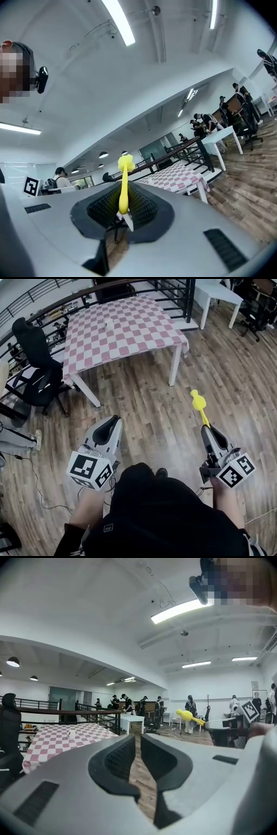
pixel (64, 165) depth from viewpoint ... 2.0 metres.
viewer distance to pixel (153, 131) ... 6.1 metres.
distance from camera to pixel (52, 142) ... 2.0 metres.
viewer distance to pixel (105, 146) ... 5.1 metres.
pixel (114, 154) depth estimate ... 6.5 metres.
